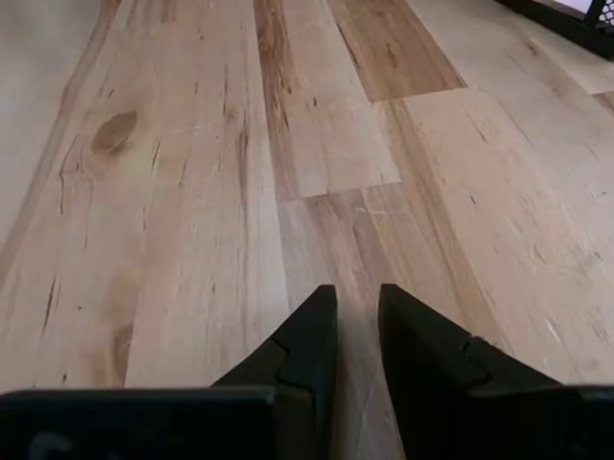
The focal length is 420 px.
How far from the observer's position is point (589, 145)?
0.483 feet

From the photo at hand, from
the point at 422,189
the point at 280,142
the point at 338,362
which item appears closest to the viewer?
the point at 338,362

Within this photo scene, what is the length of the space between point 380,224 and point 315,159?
40mm

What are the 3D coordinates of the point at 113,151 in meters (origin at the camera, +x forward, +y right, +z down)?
(0.173, -0.080, -0.032)

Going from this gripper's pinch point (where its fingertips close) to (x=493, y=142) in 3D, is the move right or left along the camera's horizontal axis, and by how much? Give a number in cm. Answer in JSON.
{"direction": "right", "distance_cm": 5.5}

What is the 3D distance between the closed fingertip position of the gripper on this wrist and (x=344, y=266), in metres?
0.018

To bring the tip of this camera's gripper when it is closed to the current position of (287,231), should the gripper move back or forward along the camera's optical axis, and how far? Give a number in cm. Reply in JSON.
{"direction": "forward", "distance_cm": 2.7}

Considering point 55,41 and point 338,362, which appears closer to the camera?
point 338,362

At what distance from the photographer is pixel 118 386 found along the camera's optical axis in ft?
0.354

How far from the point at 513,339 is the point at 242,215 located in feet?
0.296

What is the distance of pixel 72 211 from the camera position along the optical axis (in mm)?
152

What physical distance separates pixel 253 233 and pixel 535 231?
88 mm

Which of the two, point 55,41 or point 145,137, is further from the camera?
point 55,41

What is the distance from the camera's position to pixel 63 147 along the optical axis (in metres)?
0.178

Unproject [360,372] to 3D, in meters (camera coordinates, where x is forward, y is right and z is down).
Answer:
(0.104, 0.013, 0.036)

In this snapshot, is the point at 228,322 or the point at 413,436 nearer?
the point at 413,436

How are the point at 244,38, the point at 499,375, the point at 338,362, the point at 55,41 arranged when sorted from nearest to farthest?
the point at 499,375
the point at 338,362
the point at 244,38
the point at 55,41

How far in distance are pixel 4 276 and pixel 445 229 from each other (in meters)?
0.142

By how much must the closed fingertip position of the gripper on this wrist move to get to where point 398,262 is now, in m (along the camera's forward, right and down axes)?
(0.015, 0.013, -0.009)

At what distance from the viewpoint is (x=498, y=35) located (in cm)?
20.4

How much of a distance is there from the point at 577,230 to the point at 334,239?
0.075 m

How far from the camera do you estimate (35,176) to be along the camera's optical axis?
0.548 feet

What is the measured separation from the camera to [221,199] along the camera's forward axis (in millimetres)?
148

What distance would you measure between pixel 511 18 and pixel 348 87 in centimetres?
10.4

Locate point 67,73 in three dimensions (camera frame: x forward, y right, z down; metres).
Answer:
(0.221, -0.126, -0.082)

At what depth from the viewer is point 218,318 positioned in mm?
118

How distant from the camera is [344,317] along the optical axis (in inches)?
4.47
